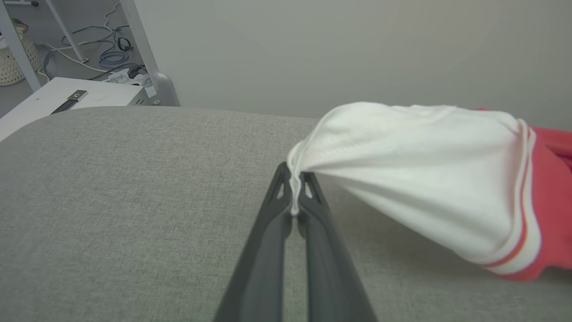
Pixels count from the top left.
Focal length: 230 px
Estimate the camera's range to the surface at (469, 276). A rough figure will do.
6 in
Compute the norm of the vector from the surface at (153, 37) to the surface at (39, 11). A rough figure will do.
66 in
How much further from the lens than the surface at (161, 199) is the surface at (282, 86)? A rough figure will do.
11 in
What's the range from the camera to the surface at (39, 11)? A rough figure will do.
50 in
